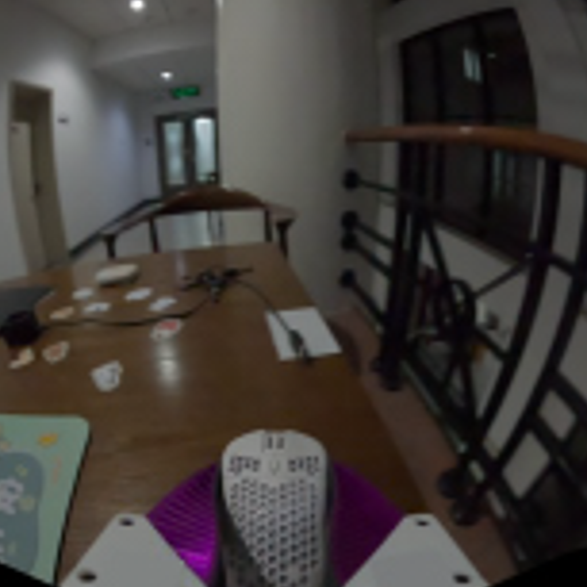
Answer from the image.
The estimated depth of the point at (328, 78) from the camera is 49.8 in.
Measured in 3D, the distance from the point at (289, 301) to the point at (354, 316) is 54.8 in.
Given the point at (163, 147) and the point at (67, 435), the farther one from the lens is the point at (163, 147).
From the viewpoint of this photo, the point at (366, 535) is 3.1 in away.
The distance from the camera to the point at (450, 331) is 32.0 in.
